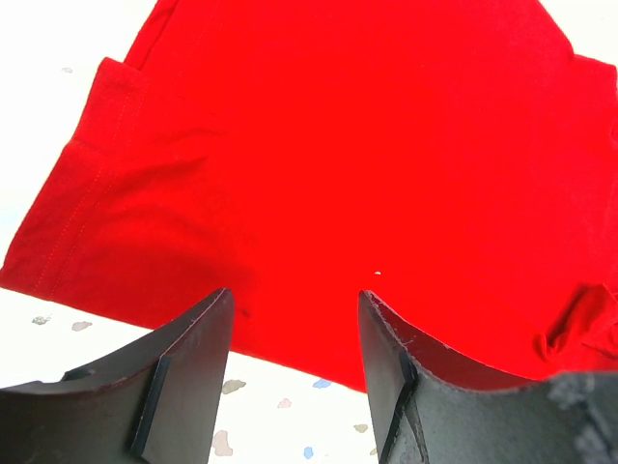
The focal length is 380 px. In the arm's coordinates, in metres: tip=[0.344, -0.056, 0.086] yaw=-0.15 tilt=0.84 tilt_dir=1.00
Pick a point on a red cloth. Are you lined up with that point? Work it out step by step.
Red cloth: at (299, 155)
Where the gripper would land if lowered straight down: (245, 267)
Gap right in the picture ≈ 0.034 m
Gap up in the picture ≈ 0.064 m
Picture right, in the arm's axes = (cos(yaw), sin(yaw)) = (cos(-0.15), sin(-0.15)) = (0.989, -0.149)
Picture up, in the arm's axes = (-sin(yaw), cos(yaw)) = (0.149, 0.989)
Move = gap right × picture right + gap up × picture up = 0.034 × (0.989, -0.149) + 0.064 × (0.149, 0.989) = (0.043, 0.058) m
Target = tip + move = (0.344, -0.056) + (0.043, 0.058) = (0.387, 0.002) m
Length of the move = √(0.043² + 0.058²) = 0.072 m
Lined up (within 0.02 m)? 0.072 ≥ 0.02, so no
